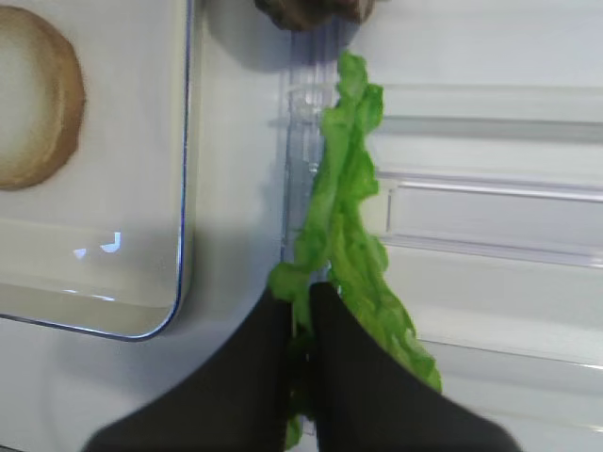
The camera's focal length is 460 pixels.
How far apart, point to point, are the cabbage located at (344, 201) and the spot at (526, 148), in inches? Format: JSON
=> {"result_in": 5.1}
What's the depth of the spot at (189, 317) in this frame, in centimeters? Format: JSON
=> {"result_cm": 25.2}
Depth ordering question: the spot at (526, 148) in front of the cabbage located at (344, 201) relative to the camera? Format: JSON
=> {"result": false}
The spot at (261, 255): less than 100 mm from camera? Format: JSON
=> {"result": false}
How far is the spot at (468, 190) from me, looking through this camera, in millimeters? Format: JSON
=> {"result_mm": 211}
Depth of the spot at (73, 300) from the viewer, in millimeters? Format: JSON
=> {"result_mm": 263}
